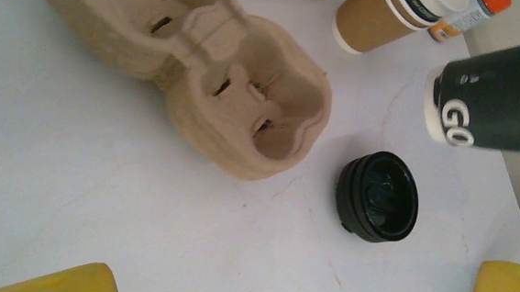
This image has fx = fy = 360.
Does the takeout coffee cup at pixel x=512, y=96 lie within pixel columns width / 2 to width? yes
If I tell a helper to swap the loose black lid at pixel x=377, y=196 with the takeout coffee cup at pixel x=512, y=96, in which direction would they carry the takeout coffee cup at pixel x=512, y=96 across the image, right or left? left
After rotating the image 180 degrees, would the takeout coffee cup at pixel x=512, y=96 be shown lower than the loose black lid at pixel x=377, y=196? yes
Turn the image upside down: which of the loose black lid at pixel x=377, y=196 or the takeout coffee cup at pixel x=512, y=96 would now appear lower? the takeout coffee cup
